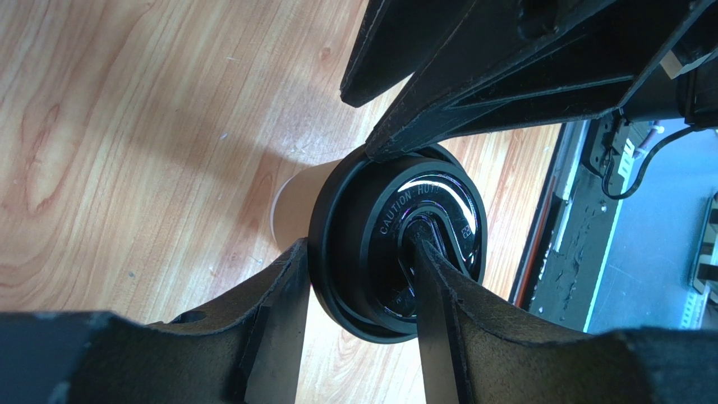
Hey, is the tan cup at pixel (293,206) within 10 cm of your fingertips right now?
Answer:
yep
